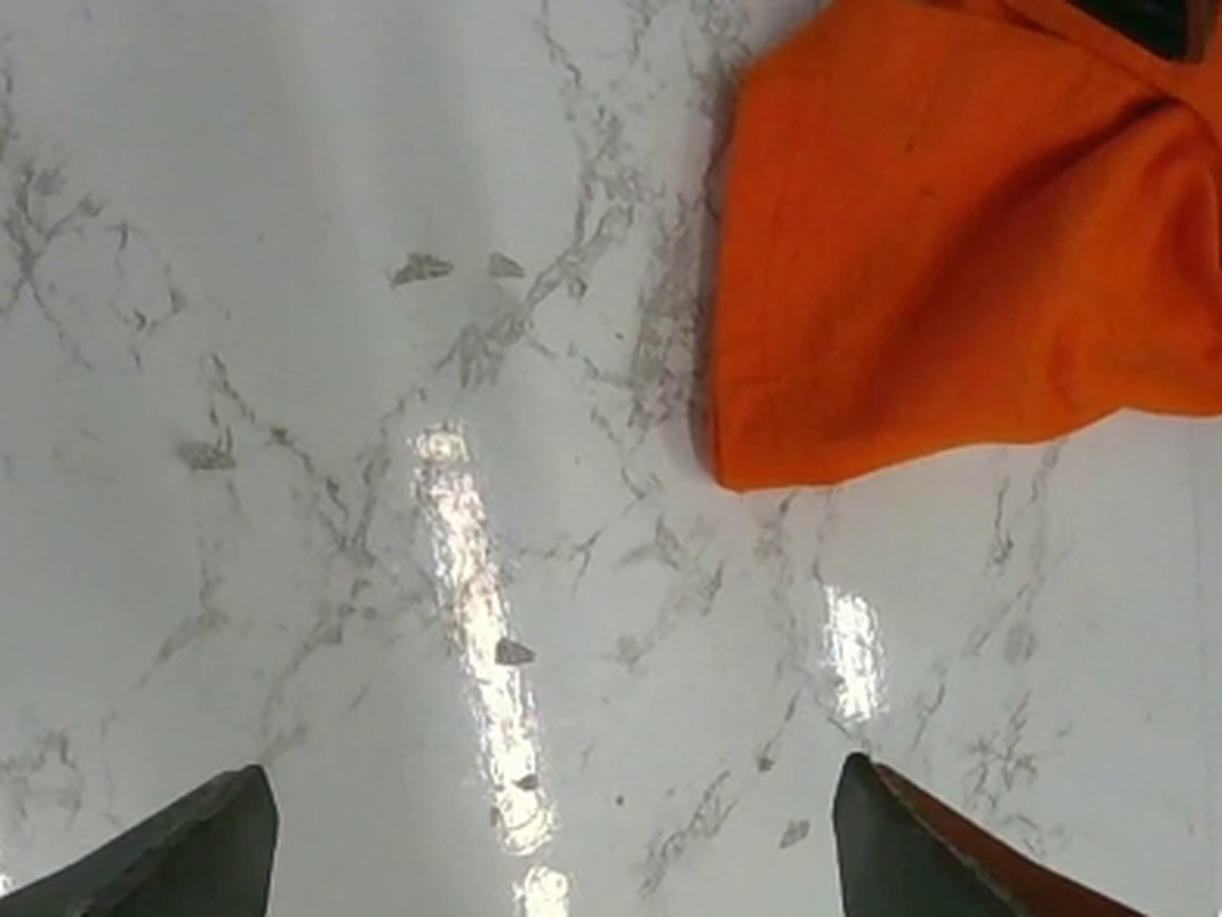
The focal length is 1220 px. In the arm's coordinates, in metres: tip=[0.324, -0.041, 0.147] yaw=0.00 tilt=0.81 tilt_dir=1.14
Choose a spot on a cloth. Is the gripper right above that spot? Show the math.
Cloth: at (1012, 228)
Where the gripper would land: (309, 637)
Offset right in the image: about 0.178 m
Offset up in the image: about 0.096 m
Image right, in the arm's axes = (cos(yaw), sin(yaw)) = (cos(0.00), sin(0.00)) = (1.000, 0.000)
Image up, in the arm's axes = (-sin(yaw), cos(yaw)) = (0.000, 1.000)
Move = offset right * image right + offset up * image up = 0.178 * (1.000, 0.000) + 0.096 * (0.000, 1.000) = (0.178, 0.096) m
Goal = tip + move = (0.324, -0.041) + (0.178, 0.096) = (0.502, 0.055) m
Length of the move = sqrt(0.178^2 + 0.096^2) = 0.202 m
Lined up (within 0.02 m)? 0.202 >= 0.02, so no
